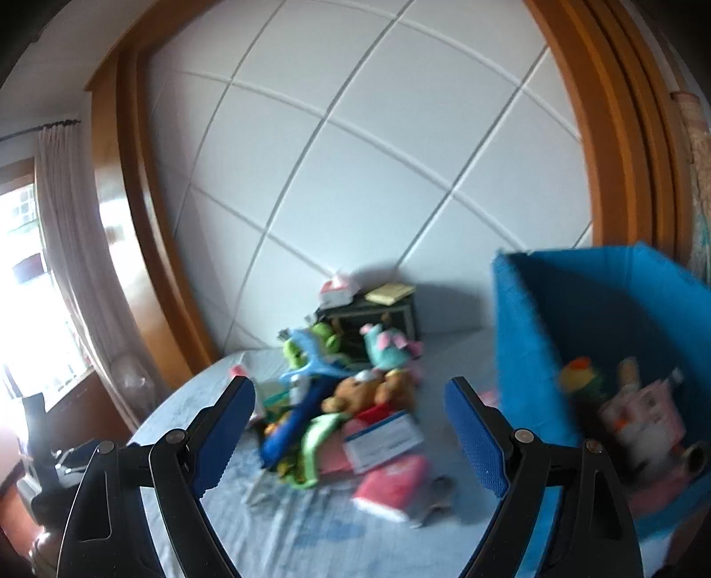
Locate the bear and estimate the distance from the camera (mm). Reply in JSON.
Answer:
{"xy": [368, 391], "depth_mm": 557}

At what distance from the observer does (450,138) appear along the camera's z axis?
0.620 metres

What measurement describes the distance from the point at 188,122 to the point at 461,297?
1.197 meters

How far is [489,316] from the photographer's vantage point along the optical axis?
793 millimetres

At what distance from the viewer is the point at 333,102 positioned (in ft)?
2.132

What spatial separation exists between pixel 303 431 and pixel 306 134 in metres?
0.804

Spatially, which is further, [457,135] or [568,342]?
[457,135]

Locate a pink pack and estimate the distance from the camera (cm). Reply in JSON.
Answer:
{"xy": [391, 484], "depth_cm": 36.8}

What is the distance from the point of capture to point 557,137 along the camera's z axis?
51.2 centimetres

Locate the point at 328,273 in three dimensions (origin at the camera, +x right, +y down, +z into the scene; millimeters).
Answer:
(-71, -96, 879)

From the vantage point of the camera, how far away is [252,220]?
0.868 meters

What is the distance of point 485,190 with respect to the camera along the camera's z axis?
653 mm

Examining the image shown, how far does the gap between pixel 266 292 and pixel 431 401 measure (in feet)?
2.226

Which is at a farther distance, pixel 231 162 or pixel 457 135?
pixel 231 162

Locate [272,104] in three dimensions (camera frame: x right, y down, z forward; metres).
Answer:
(-0.251, -0.640, 0.686)

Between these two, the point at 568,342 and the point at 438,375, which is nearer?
the point at 568,342

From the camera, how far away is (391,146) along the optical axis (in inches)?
26.47

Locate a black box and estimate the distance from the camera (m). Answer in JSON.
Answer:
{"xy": [368, 313], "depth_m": 0.735}

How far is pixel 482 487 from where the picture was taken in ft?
1.147

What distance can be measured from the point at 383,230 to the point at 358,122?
0.335 m
